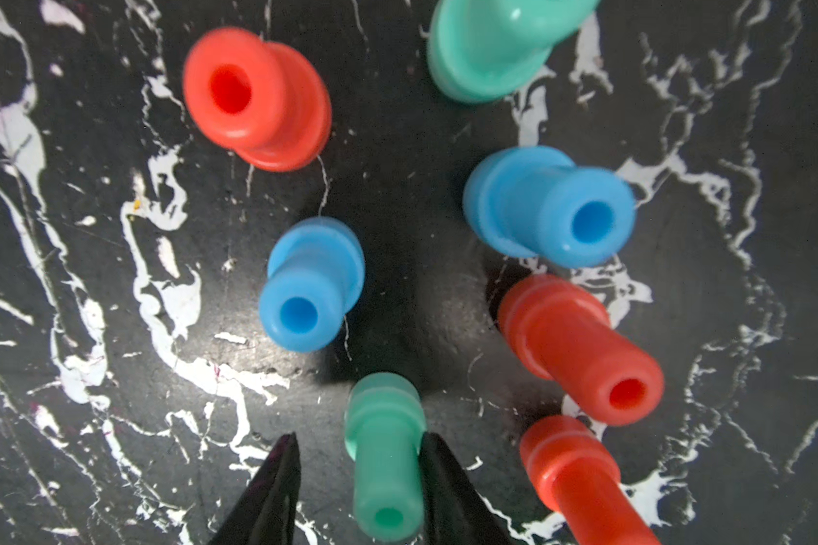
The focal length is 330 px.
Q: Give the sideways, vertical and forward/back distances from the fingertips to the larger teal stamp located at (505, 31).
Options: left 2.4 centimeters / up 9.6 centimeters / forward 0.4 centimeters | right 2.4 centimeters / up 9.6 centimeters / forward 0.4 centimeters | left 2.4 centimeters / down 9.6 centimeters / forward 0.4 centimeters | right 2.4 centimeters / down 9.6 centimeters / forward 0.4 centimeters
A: right 2.4 centimeters / up 9.6 centimeters / forward 0.4 centimeters
